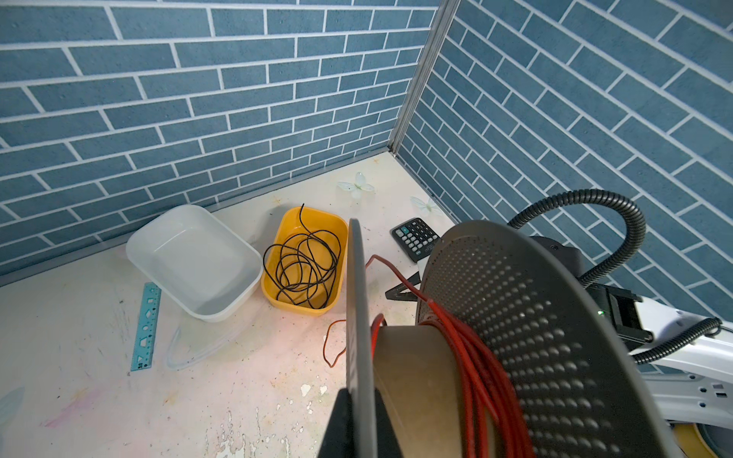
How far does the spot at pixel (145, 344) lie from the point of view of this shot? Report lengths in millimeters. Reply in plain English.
Estimated at 479mm.
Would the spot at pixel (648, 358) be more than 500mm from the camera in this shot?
no
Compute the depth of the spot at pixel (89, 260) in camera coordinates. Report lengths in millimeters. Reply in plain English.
Its depth is about 526mm.
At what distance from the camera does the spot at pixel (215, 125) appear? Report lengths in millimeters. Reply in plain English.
533mm.
